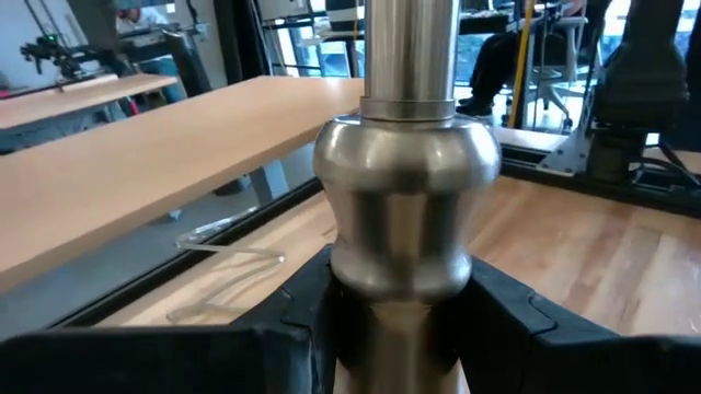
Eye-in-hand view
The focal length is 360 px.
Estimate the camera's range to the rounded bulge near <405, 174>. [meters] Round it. Approx. 0.07 m.
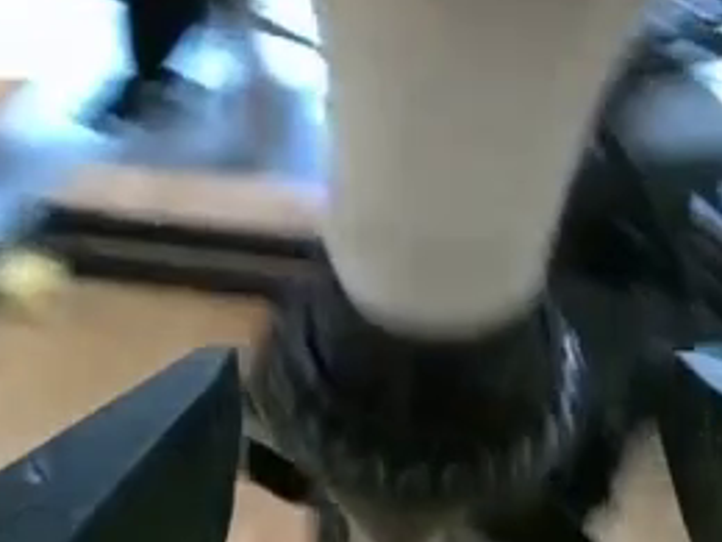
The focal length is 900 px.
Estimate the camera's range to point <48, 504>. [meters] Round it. Approx. 0.07 m.
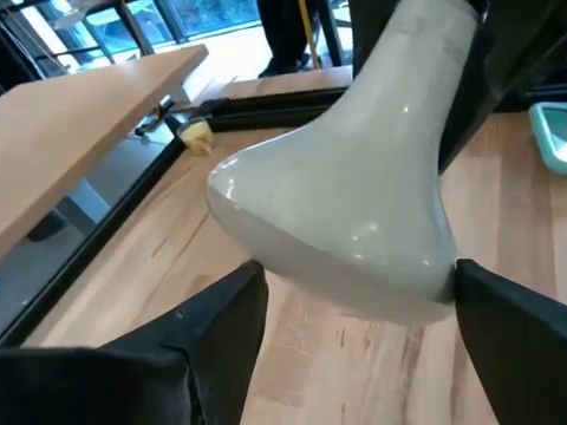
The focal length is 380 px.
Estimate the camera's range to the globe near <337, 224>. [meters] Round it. Approx. 0.09 m.
